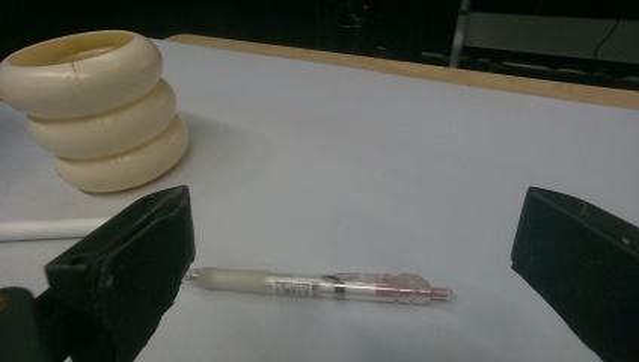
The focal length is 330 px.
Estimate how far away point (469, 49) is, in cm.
159.0
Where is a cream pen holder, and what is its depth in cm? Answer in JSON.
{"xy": [83, 80], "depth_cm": 20.0}
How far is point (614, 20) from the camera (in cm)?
125.7
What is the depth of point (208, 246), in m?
0.209
